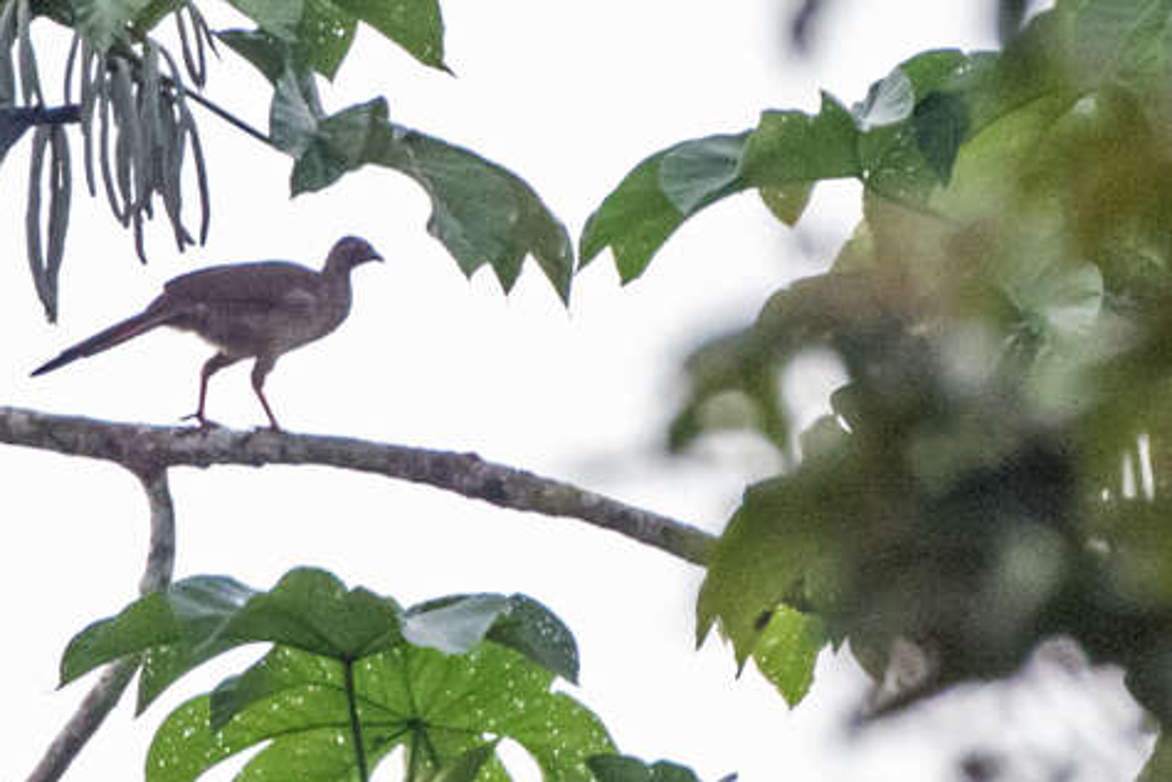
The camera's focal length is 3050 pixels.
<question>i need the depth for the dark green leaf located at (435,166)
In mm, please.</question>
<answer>3691</answer>
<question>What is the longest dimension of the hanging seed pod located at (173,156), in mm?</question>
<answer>225</answer>
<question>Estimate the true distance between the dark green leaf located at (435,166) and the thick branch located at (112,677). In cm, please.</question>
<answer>72.6</answer>
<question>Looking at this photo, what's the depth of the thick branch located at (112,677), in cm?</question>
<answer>363.3</answer>
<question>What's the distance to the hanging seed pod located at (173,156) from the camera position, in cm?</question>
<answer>349.8</answer>
